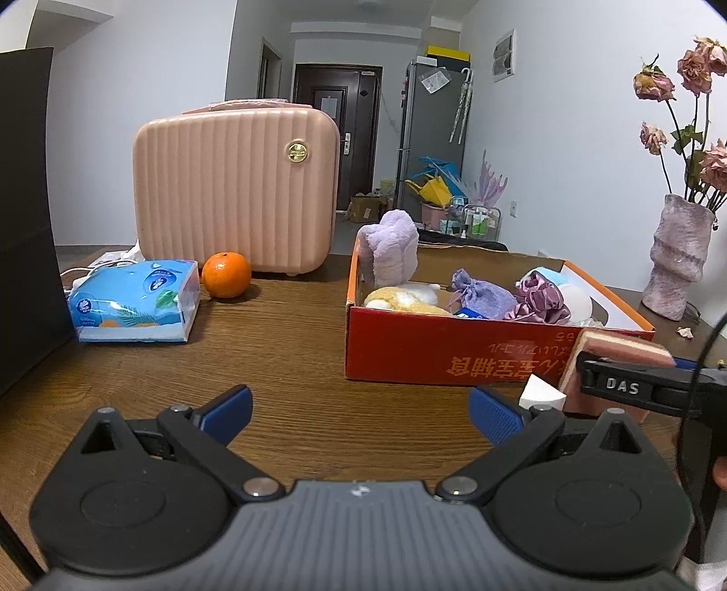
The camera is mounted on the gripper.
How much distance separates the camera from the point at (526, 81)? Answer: 1457 mm.
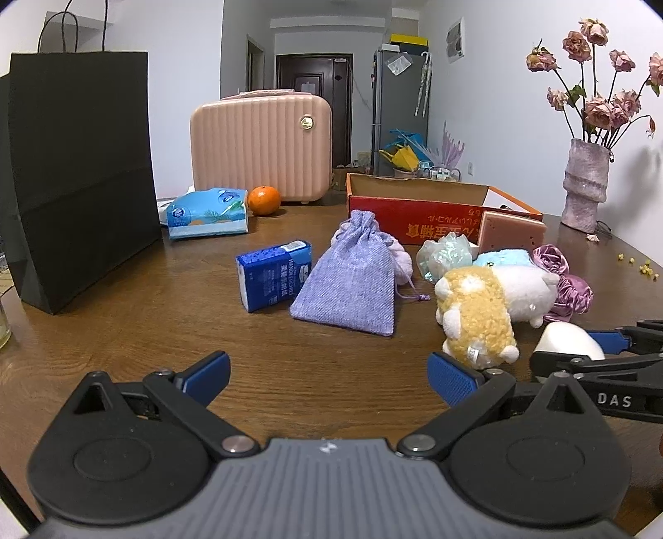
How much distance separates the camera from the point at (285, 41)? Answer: 3751 mm.
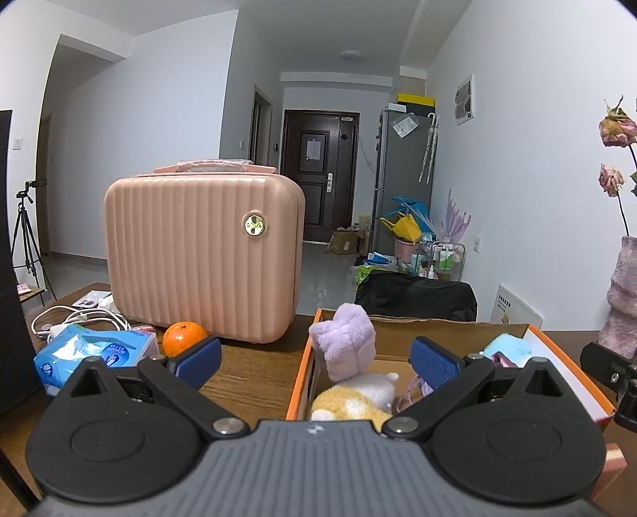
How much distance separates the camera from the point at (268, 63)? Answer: 3154 mm.
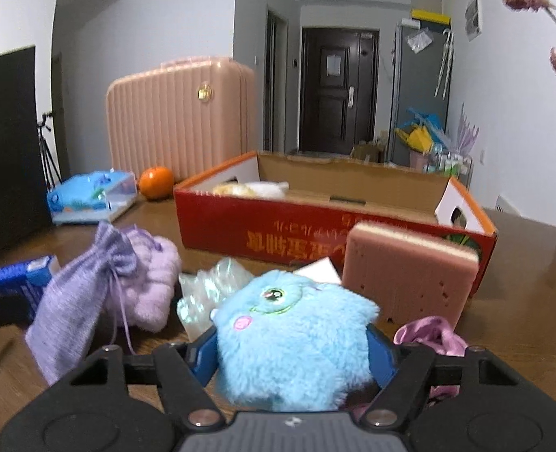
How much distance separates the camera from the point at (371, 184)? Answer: 460 mm.
